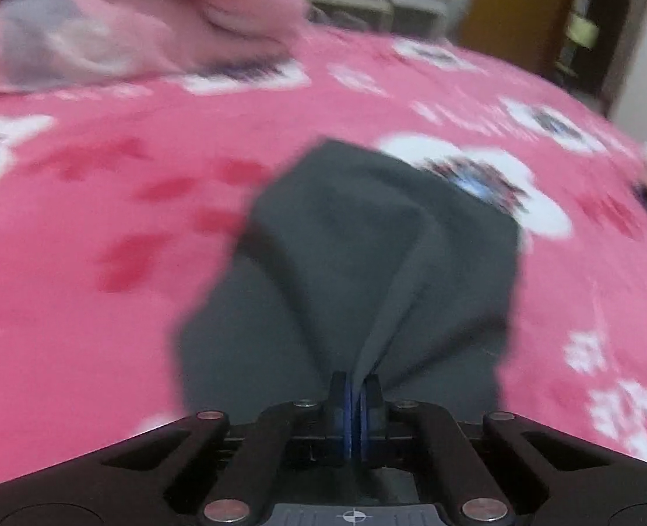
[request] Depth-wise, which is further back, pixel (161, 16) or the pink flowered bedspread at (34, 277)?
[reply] pixel (161, 16)
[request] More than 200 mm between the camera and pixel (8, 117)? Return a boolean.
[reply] true
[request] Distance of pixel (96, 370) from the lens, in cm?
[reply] 20.3 cm
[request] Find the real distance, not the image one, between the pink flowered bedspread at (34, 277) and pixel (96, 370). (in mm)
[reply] 99 mm
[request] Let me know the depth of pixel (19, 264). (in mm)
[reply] 255 mm
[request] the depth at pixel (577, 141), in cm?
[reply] 66.8 cm
